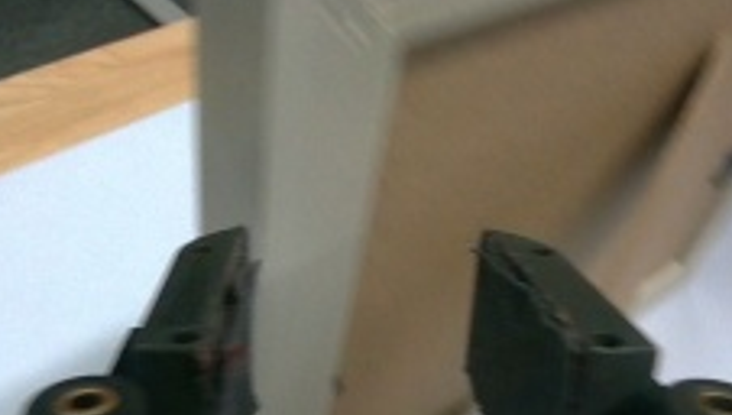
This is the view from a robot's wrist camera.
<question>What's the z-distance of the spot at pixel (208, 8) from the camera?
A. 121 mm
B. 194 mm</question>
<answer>A.</answer>
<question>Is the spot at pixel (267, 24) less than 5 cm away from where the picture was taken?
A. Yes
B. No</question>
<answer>B.</answer>
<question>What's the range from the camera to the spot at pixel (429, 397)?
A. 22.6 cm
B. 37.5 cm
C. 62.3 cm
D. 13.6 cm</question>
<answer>A.</answer>
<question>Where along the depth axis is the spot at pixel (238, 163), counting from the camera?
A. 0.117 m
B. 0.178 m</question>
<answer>A.</answer>
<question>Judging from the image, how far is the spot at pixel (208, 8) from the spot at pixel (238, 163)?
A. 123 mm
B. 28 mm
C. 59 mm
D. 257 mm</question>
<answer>B.</answer>
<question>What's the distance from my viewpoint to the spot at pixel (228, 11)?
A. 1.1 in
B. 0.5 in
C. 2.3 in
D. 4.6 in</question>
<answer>D.</answer>
